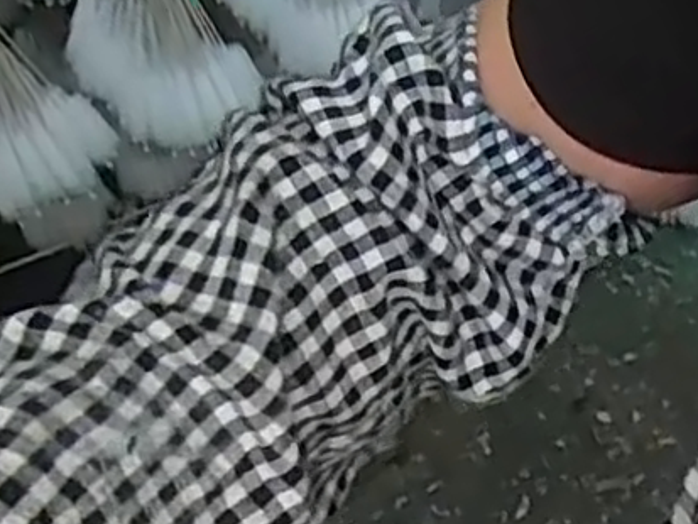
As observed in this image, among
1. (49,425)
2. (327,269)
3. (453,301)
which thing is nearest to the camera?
(49,425)

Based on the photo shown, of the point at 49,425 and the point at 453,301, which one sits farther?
the point at 453,301

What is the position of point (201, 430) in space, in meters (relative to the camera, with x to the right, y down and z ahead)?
(-0.039, 0.045, 0.297)

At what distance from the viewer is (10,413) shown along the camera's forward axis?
262 millimetres

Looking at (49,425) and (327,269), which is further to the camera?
(327,269)

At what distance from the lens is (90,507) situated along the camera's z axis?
0.261 meters

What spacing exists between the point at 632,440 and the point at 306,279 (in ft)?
3.519

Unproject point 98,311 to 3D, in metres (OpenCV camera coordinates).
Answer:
(-0.063, 0.013, 0.285)

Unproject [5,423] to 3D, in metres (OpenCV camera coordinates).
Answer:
(-0.078, 0.037, 0.259)

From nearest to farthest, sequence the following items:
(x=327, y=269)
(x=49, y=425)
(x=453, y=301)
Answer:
1. (x=49, y=425)
2. (x=327, y=269)
3. (x=453, y=301)

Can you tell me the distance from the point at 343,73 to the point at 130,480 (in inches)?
5.82

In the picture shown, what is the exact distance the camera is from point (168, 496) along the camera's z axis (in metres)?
0.284

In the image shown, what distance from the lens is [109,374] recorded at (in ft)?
0.927

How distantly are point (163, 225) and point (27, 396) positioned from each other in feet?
0.241

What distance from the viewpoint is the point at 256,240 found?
30.1 cm

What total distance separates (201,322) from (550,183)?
11.4 centimetres

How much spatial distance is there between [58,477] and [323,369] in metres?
0.089

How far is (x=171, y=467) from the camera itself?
0.936 ft

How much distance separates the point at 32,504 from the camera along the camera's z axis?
0.817 ft

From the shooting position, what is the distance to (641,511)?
1.241 metres

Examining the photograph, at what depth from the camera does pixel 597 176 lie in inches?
13.00

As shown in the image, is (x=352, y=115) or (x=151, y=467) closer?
(x=151, y=467)

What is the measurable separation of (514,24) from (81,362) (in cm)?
15.5
